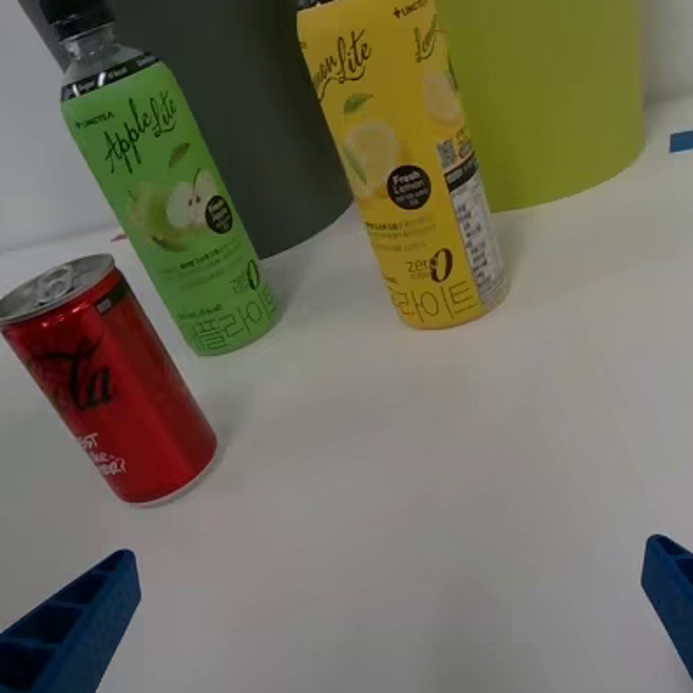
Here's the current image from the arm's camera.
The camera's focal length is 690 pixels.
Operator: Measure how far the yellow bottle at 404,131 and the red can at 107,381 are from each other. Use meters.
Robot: 0.166 m
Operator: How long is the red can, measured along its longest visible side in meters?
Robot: 0.110 m
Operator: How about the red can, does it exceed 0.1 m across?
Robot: no
